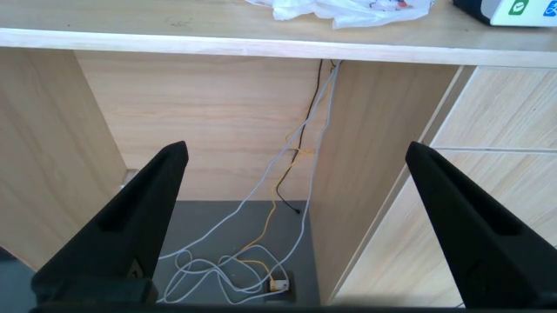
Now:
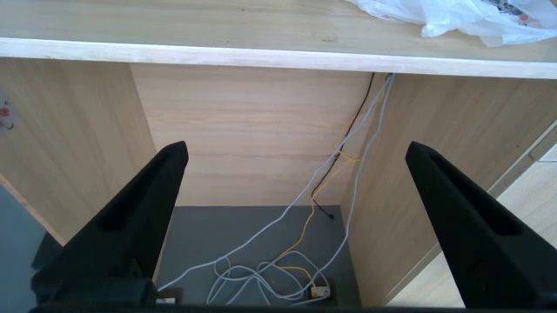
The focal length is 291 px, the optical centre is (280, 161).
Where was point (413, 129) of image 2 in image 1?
[353, 120]
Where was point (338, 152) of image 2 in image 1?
[296, 146]
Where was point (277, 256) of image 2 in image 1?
[239, 250]
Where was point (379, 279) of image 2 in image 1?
[330, 272]
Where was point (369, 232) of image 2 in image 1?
[324, 226]
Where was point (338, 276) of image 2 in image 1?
[298, 270]
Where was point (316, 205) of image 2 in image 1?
[281, 200]
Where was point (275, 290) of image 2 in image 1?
[233, 284]
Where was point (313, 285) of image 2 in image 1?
[271, 278]
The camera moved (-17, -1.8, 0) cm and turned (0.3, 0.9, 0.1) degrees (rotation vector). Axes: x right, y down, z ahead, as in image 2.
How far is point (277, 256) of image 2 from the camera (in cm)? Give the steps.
Match in image 1: (239, 250)
Lens distortion: small
Corrected for the turn = (239, 250) rotated by (-0.3, -0.9, -0.1) degrees = (234, 252)
Disparity in x = 234 - 277 = -43 px
Pixels from centre = 234 - 280 = -46 px
Depth = (focal length × move right - pixels from centre × move ahead) / disparity = (291 × (-17) - (-46) × 0) / (-43) = (-4947 - 0) / (-43) = -4947 / (-43) = 115.0 cm
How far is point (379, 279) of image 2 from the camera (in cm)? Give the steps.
Match in image 1: (330, 272)
Lens distortion: small
Corrected for the turn = (330, 272) rotated by (-0.3, -0.9, -0.1) degrees = (326, 273)
Disparity in x = 326 - 379 = -53 px
Pixels from centre = 326 - 280 = 46 px
Depth = (focal length × move right - pixels from centre × move ahead) / disparity = (291 × (-17) - 46 × 0) / (-53) = (-4947 - 0) / (-53) = -4947 / (-53) = 93.3 cm
